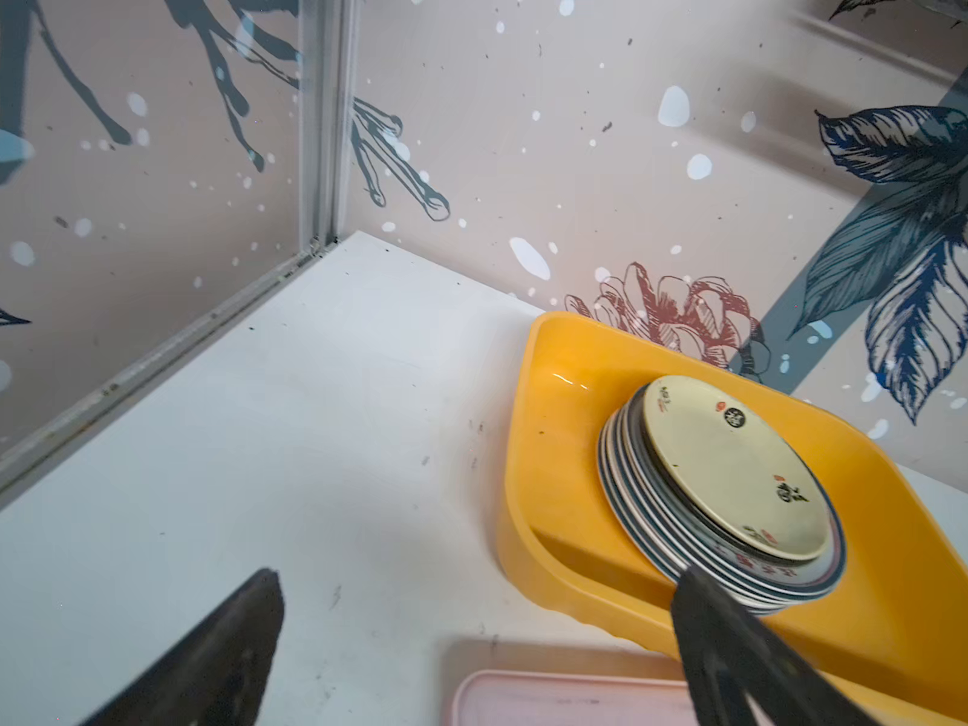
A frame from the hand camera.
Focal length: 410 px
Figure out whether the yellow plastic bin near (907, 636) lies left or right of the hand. right
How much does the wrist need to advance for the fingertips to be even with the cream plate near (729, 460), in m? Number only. 0.206
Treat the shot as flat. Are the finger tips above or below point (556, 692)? Above
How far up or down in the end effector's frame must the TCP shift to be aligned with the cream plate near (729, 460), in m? 0.141 down
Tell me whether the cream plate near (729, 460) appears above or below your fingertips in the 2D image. Above
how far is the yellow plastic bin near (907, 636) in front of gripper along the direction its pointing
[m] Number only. 0.122
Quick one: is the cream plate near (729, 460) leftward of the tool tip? No
